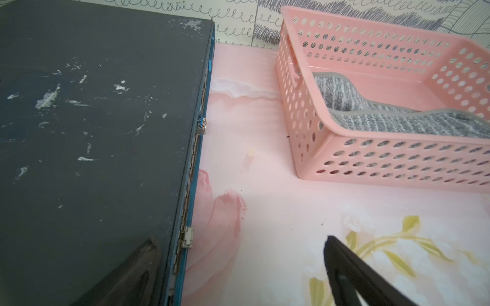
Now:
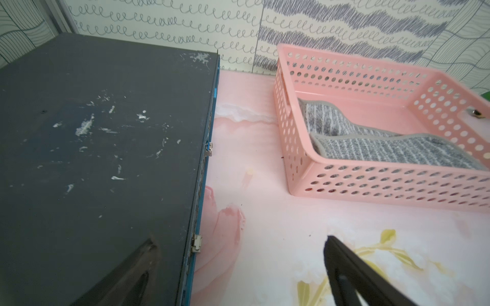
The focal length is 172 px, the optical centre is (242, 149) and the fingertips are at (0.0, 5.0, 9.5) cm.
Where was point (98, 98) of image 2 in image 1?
[67, 67]
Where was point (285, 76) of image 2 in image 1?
[291, 39]
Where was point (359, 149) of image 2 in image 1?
[376, 126]
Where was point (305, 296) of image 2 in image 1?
[318, 295]
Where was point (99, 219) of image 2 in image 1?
[59, 210]
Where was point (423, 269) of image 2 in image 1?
[452, 260]
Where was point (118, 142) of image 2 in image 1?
[89, 116]
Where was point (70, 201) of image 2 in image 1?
[22, 188]
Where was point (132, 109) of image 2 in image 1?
[108, 78]
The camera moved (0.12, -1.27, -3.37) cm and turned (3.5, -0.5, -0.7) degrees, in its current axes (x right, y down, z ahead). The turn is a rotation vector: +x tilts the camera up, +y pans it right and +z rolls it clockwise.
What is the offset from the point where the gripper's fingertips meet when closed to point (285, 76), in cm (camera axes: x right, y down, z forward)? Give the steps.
Match in image 1: (291, 39)
Lens distortion: small
With the camera's turn undone = (291, 39) rotated by (-3.5, 0.5, 0.7) degrees = (292, 54)
Disparity in y = 54 − 76 = -22 px
Pixels from centre = 54 − 149 = -95 px
Depth = (focal length × move down − pixels from centre × move ahead) / disparity = (172 × (-1.27) − (-95) × (-3.37)) / (-22) = (-218.44 − 320.15) / (-22) = -538.59 / (-22) = 24.5 cm
Right of the camera ≈ 6.1 cm
Down from the camera ≈ -9.8 cm
Offset = (right, down, depth) − fingertips = (6.1, -9.8, 24.5) − (0.0, 5.0, 9.5) = (6.1, -14.8, 15.0) cm
Between the fingers? no
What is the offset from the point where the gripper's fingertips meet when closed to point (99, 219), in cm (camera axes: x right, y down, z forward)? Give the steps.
Match in image 1: (59, 210)
Lens distortion: small
With the camera's turn undone = (59, 210) rotated by (-3.5, 0.5, 0.7) degrees = (57, 219)
Disparity in x = 57 − 99 = -42 px
Pixels from centre = 57 − 242 = -185 px
Depth = (focal length × move right − pixels from centre × move ahead) / disparity = (172 × 0.12 − (-185) × (-3.37)) / (-42) = (20.64 − 623.45) / (-42) = -602.81 / (-42) = 14.4 cm
Right of the camera ≈ -12.0 cm
Down from the camera ≈ 5.5 cm
Offset = (right, down, depth) − fingertips = (-12.0, 5.5, 14.4) − (0.0, 5.0, 9.5) = (-12.0, 0.5, 4.9) cm
Between the fingers? no
